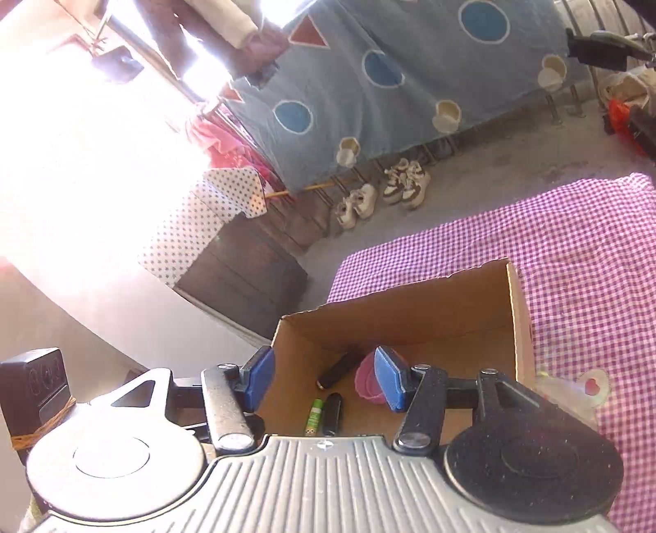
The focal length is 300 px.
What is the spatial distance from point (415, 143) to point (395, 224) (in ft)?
1.385

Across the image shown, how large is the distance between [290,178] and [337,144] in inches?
14.85

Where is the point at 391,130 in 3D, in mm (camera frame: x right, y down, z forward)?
(313, -707, 1314)

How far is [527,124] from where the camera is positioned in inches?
41.84

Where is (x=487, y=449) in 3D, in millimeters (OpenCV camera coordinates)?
(35, 36, 52)

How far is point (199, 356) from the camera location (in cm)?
96.7

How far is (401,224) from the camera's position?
132.3 centimetres

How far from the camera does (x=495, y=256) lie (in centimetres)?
36.1

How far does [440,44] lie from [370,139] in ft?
1.977

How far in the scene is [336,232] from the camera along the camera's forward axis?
5.425ft

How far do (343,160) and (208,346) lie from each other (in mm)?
1136

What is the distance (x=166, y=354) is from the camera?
0.881 m

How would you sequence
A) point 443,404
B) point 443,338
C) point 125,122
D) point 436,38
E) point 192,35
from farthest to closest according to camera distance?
1. point 125,122
2. point 436,38
3. point 192,35
4. point 443,338
5. point 443,404

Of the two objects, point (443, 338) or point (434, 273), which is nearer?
point (443, 338)

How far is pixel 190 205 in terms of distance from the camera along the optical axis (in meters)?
1.078

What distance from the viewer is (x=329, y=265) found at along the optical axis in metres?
1.498

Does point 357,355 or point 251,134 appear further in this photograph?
point 251,134

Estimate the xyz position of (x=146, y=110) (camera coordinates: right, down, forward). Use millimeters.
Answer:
(-1199, -1133, 1567)

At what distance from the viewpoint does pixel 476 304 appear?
26.9 centimetres

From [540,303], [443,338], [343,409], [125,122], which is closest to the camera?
[540,303]

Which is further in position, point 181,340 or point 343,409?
point 181,340

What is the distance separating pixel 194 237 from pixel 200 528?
3.818ft

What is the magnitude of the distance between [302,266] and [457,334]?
1375 millimetres
